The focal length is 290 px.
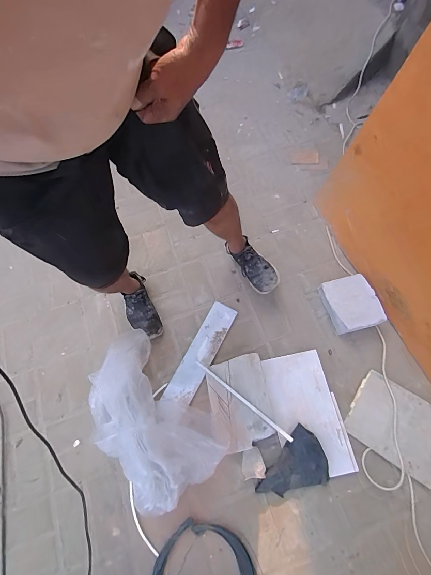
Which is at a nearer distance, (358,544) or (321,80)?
(358,544)

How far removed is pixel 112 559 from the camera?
88.0 centimetres

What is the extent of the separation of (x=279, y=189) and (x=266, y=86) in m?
0.70

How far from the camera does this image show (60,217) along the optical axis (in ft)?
1.82

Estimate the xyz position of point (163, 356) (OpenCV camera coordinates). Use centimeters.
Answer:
(-19.6, 26.0, 109.8)

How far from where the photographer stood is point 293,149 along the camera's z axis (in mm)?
1430

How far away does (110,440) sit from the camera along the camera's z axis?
0.81m

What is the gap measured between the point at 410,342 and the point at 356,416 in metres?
0.34

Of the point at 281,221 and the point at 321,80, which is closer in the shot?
the point at 281,221

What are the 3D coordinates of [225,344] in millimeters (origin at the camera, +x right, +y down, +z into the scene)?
(37, 217, 1116)

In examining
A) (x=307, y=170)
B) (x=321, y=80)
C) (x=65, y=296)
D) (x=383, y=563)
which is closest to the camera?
(x=383, y=563)

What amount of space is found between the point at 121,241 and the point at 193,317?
1.673ft

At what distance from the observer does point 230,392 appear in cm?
97.6

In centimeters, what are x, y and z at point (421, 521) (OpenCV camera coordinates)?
(62.7, 71.1, 88.4)

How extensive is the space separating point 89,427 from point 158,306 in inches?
19.28

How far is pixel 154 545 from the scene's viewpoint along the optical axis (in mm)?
885

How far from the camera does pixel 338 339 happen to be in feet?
3.63

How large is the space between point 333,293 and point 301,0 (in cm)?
193.5

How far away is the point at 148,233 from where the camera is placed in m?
1.28

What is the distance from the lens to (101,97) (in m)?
0.29

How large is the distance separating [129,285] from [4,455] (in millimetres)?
705

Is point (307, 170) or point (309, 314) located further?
point (307, 170)

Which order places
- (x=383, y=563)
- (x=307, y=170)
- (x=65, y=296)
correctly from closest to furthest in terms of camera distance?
1. (x=383, y=563)
2. (x=65, y=296)
3. (x=307, y=170)
